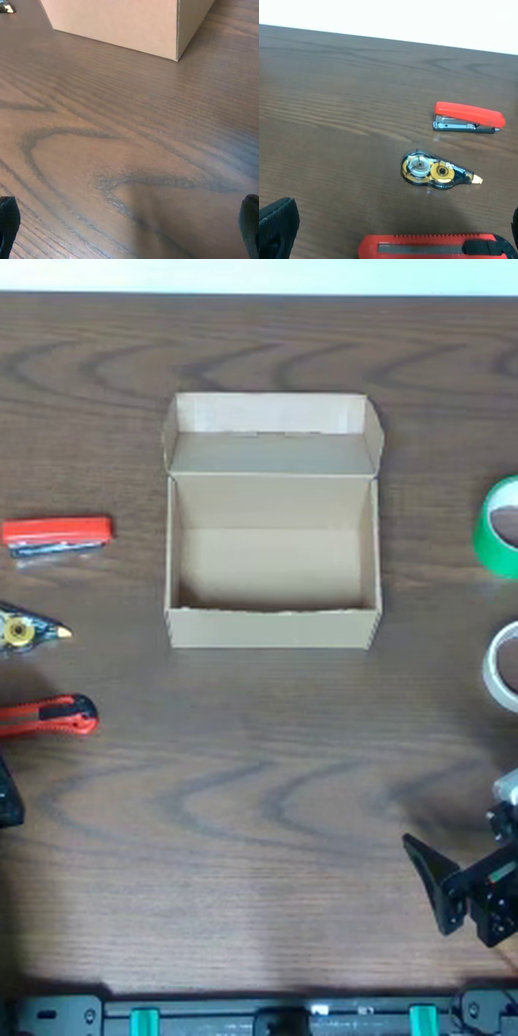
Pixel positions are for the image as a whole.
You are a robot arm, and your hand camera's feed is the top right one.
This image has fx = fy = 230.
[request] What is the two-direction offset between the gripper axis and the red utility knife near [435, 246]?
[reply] Roughly 0.029m to the right and 0.119m down.
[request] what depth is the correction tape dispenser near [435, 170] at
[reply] It's 0.276m away.
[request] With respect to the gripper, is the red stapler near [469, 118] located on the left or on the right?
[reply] Going by the photo, right.
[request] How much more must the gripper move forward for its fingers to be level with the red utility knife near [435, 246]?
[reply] 0.075m along the approach axis.
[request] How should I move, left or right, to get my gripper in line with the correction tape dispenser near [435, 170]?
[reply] Right, that's it.
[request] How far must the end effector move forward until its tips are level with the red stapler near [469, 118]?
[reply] 0.236m forward.
